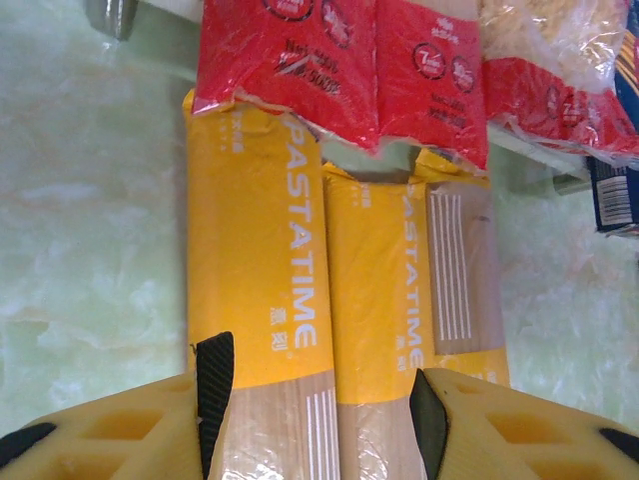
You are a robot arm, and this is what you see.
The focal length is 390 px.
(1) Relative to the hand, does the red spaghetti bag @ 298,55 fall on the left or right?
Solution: Left.
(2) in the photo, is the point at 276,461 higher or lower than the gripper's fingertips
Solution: Lower.
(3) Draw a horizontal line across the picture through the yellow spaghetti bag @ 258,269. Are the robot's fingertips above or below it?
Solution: Below.
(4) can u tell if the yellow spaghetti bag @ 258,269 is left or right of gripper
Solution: Left.
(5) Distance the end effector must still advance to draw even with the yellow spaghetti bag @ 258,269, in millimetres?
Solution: 102 millimetres.
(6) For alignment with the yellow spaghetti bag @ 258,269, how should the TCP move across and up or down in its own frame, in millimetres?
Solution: Left: 35 millimetres, down: 41 millimetres.
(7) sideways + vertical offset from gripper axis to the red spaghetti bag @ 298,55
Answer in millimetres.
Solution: Left: 11 millimetres, up: 61 millimetres.
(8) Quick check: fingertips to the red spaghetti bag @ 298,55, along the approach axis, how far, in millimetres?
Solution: 93 millimetres.
